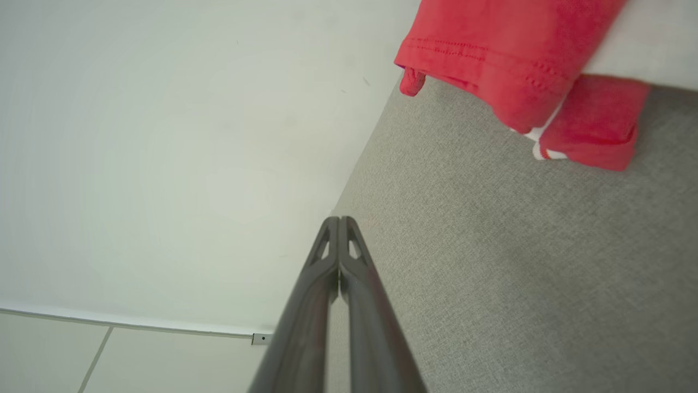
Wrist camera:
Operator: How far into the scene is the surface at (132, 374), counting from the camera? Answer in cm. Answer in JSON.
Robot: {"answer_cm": 61.6}
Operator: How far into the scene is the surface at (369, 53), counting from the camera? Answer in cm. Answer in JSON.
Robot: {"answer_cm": 47.2}
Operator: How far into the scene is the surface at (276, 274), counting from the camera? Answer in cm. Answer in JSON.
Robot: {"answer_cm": 76.0}
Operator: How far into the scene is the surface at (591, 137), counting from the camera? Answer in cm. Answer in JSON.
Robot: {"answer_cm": 10.1}
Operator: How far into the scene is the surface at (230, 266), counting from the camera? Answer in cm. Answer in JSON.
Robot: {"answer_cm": 71.7}
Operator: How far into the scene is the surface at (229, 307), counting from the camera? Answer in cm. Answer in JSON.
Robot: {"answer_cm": 82.0}
